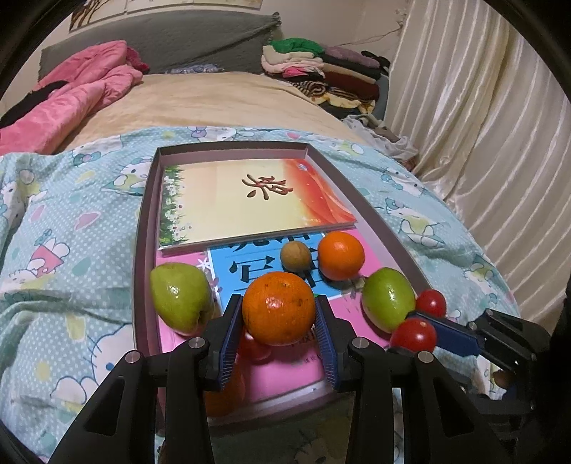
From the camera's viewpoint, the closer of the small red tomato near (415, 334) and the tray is the small red tomato.
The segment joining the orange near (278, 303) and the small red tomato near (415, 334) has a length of 7.6 centimeters.
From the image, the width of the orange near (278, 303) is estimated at 3.6 centimeters.
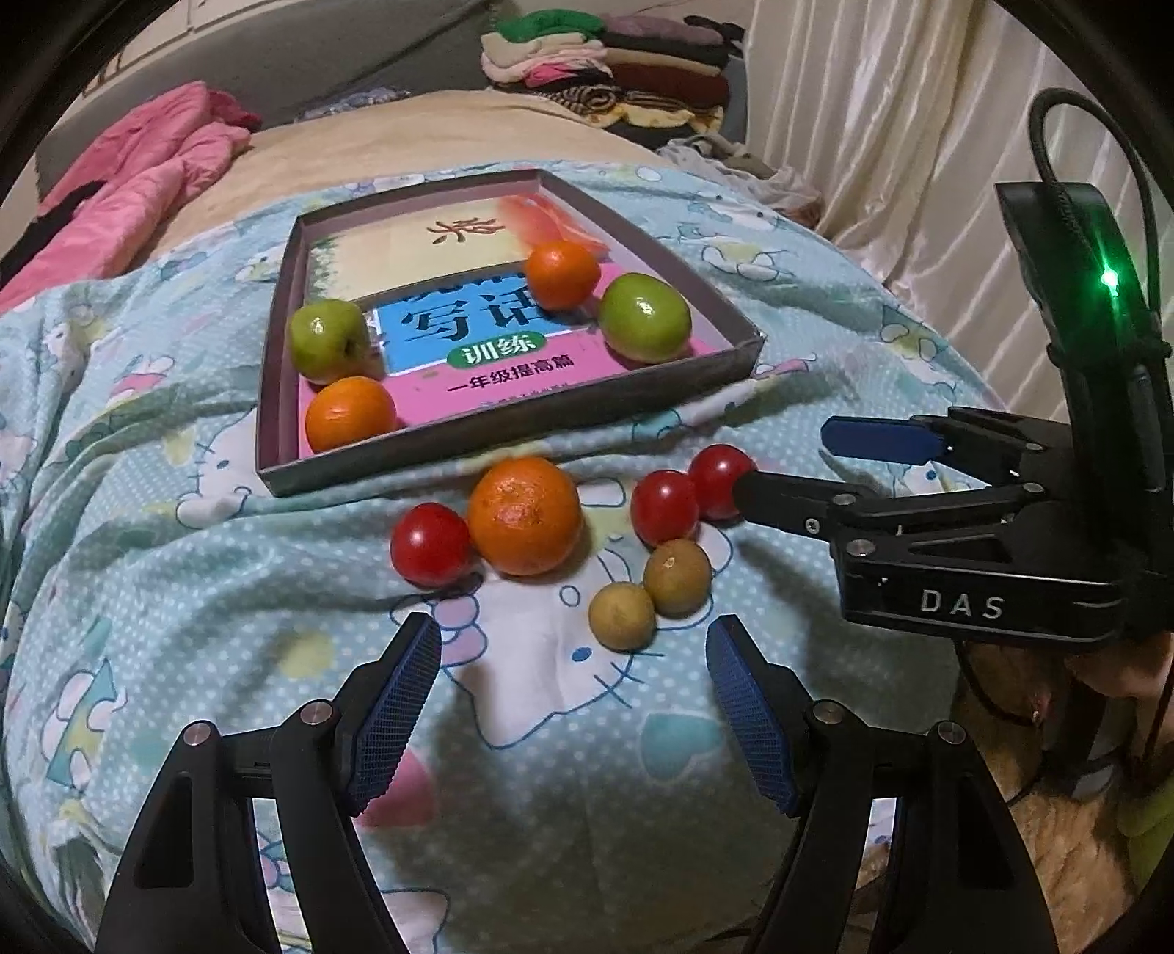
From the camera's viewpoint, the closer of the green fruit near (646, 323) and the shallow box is the green fruit.
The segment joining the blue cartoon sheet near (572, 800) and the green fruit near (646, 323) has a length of 18.8 centimeters.
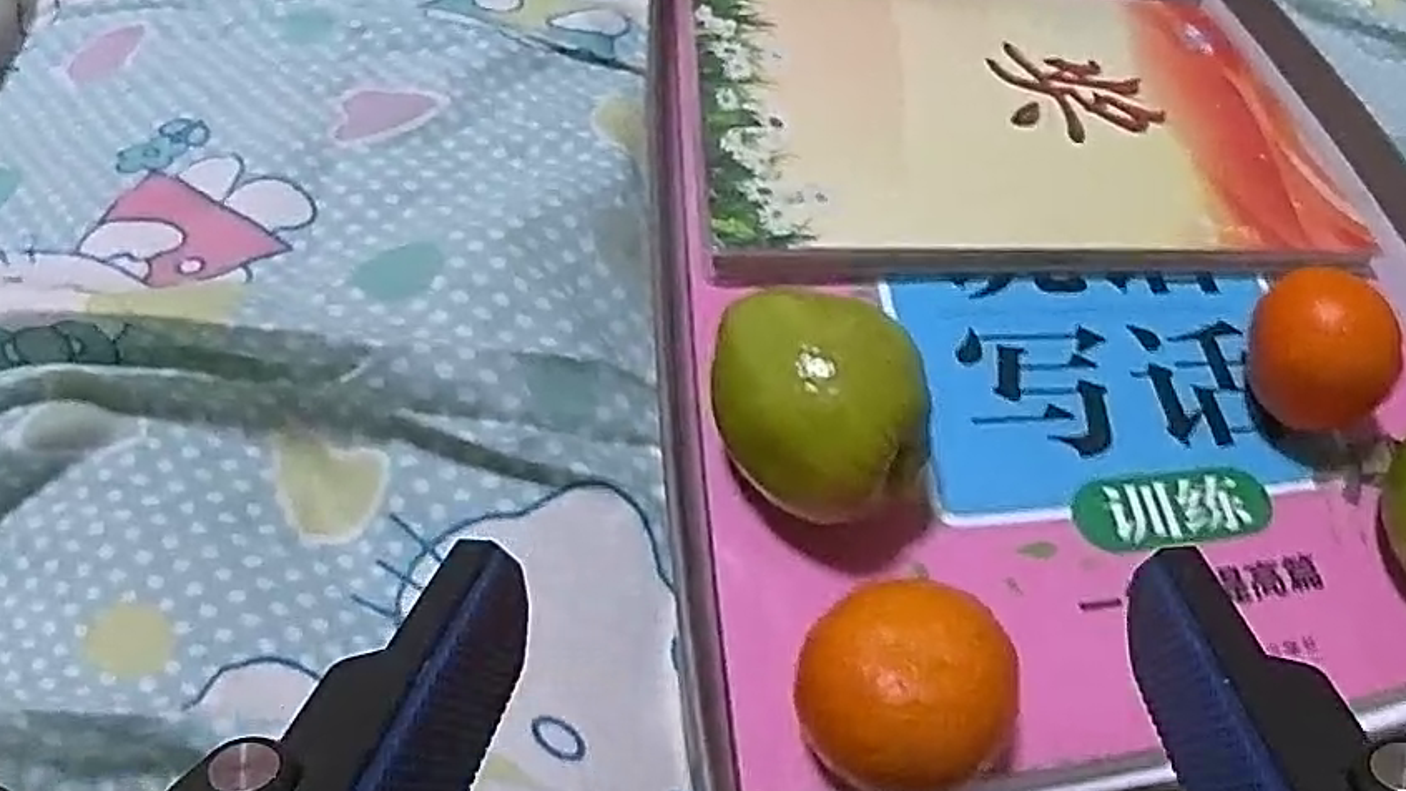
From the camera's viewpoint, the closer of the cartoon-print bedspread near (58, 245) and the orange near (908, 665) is the orange.
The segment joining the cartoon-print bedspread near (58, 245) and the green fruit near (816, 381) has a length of 19.7 centimeters.
